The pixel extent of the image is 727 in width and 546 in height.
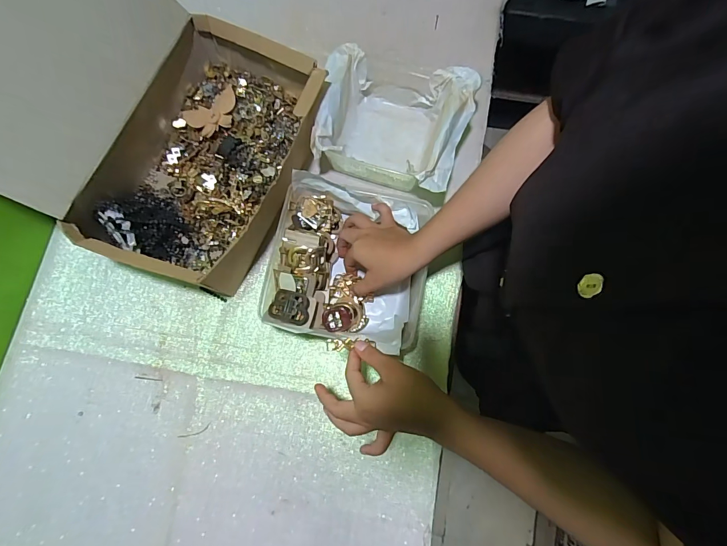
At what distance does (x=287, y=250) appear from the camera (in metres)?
0.47

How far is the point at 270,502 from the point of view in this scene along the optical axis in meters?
0.46

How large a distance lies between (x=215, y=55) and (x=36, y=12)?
208 mm

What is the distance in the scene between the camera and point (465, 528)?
108.3 cm

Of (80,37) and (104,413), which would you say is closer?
(80,37)

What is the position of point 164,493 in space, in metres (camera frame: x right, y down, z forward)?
(-0.251, 0.277, 0.464)

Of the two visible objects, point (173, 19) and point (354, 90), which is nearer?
point (173, 19)

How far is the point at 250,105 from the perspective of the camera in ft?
1.73

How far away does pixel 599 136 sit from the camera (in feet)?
0.65

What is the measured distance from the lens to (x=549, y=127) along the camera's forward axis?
32.0 centimetres

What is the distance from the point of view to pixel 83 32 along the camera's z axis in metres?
0.41

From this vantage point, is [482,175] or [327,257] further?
[327,257]

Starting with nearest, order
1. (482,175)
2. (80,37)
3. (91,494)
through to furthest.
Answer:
1. (482,175)
2. (80,37)
3. (91,494)

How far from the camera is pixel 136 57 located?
1.464ft

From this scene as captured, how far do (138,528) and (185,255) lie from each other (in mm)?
348

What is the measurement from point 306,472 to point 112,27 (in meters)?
0.58

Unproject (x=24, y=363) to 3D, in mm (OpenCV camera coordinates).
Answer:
(-446, 119, 485)

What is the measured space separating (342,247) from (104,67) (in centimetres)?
35.2

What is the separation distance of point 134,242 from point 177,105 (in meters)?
0.23

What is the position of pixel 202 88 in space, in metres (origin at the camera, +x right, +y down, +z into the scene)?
(-0.236, -0.270, 0.539)

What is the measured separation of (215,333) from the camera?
0.51 meters

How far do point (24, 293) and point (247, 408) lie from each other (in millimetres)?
349

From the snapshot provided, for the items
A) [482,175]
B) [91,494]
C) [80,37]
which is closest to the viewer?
[482,175]
